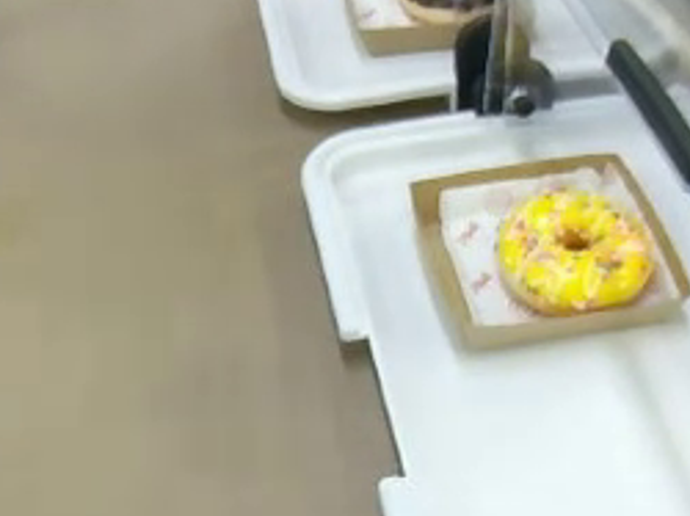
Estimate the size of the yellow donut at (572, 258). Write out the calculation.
Actual span ≈ 9.3 cm
Edge pixels: (498, 252), (652, 252)
Span in the image = 652 - 498 = 154 px
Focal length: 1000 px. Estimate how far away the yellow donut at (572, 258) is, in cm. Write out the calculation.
Depth = focal length · actual span / span in the image = 1000 · 9.3 / 154 = 60.4 cm
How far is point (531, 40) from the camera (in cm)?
63.3
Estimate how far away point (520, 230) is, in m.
0.59
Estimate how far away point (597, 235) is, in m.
0.58
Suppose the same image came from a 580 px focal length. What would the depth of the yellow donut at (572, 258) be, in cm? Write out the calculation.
Depth = focal length · actual span / span in the image = 580 · 9.3 / 154 = 35.0 cm
